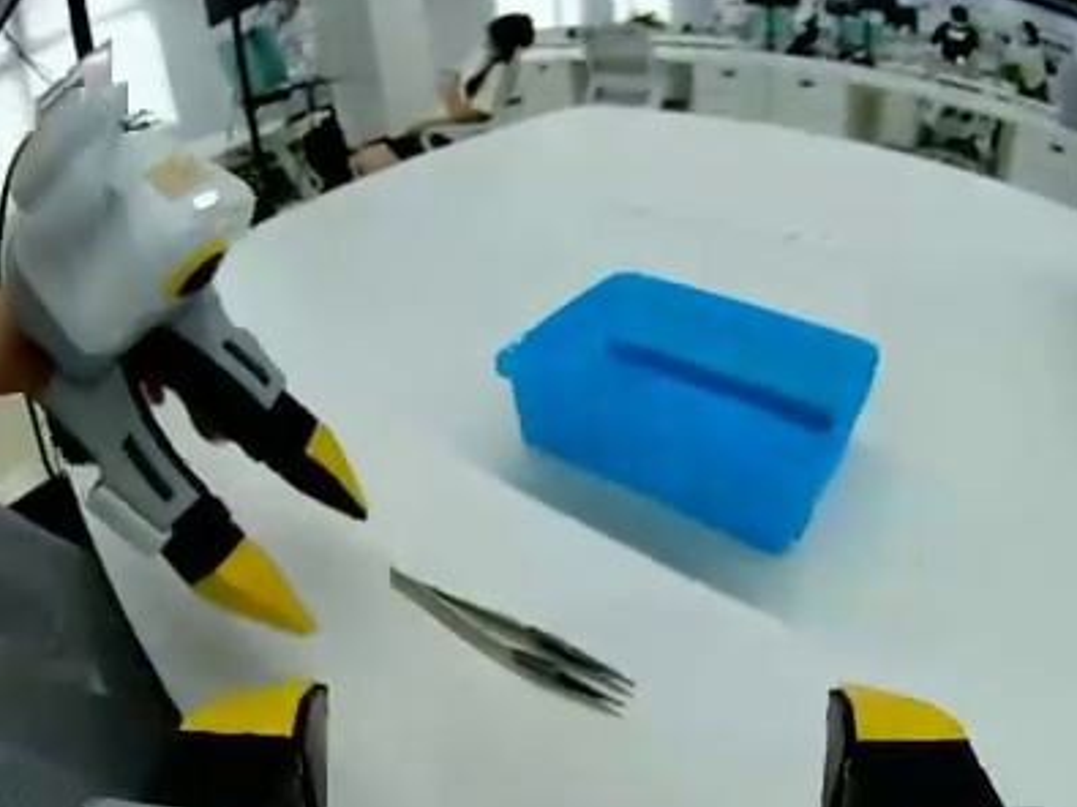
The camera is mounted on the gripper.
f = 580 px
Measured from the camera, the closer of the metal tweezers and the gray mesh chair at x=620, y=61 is the metal tweezers.
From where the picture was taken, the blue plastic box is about 31.1 cm away.
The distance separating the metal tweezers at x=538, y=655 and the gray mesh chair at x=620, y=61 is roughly 309.8 cm.
